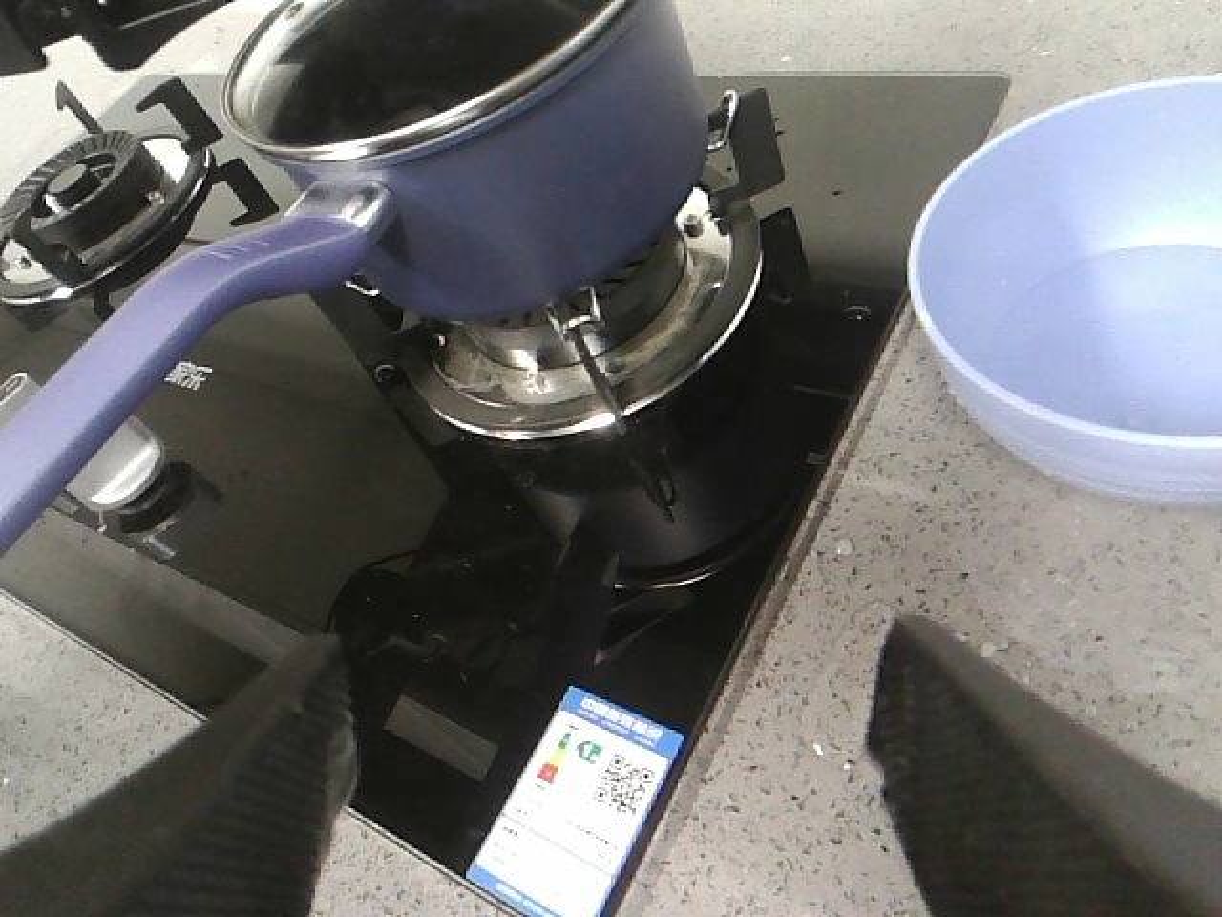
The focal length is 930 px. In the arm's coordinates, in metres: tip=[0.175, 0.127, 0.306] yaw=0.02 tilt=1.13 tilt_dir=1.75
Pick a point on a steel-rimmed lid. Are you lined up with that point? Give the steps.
Steel-rimmed lid: pixel (316, 48)
Going straight down, the gripper lands: below the picture
Offset right in the picture: about -0.120 m
Offset up in the picture: about 0.299 m
Picture right, in the arm's axes = (cos(yaw), sin(yaw)) = (cos(0.02), sin(0.02)) = (1.000, 0.020)
Picture up, in the arm's axes = (-sin(yaw), cos(yaw)) = (-0.020, 1.000)
Move = offset right * picture right + offset up * picture up = -0.120 * (1.000, 0.020) + 0.299 * (-0.020, 1.000) = (-0.126, 0.297) m
Target = tip + move = (0.175, 0.127) + (-0.126, 0.297) = (0.049, 0.424) m
Distance to move = sqrt((-0.126)^2 + 0.297^2) = 0.323 m
Lined up (within 0.02 m)? 0.323 >= 0.02, so no
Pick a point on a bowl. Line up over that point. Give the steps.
Bowl: pixel (1066, 253)
Going straight down, the gripper lands: below the picture
Offset right in the picture: about 0.125 m
Offset up in the picture: about 0.222 m
Picture right, in the arm's axes = (cos(yaw), sin(yaw)) = (cos(0.02), sin(0.02)) = (1.000, 0.020)
Picture up, in the arm's axes = (-sin(yaw), cos(yaw)) = (-0.020, 1.000)
Move = offset right * picture right + offset up * picture up = 0.125 * (1.000, 0.020) + 0.222 * (-0.020, 1.000) = (0.121, 0.225) m
Target = tip + move = (0.175, 0.127) + (0.121, 0.225) = (0.296, 0.352) m
Distance to move = sqrt(0.121^2 + 0.225^2) = 0.255 m
Already lined up (within 0.02 m)? 0.255 >= 0.02, so no
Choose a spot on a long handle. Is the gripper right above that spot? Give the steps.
Long handle: pixel (319, 243)
Going straight down, the gripper lands: below the picture
Offset right in the picture: about -0.105 m
Offset up in the picture: about 0.189 m
Picture right, in the arm's axes = (cos(yaw), sin(yaw)) = (cos(0.02), sin(0.02)) = (1.000, 0.020)
Picture up, in the arm's axes = (-sin(yaw), cos(yaw)) = (-0.020, 1.000)
Move = offset right * picture right + offset up * picture up = -0.105 * (1.000, 0.020) + 0.189 * (-0.020, 1.000) = (-0.109, 0.187) m
Target = tip + move = (0.175, 0.127) + (-0.109, 0.187) = (0.066, 0.314) m
Distance to move = sqrt((-0.109)^2 + 0.187^2) = 0.216 m
Lined up (within 0.02 m)? 0.216 >= 0.02, so no
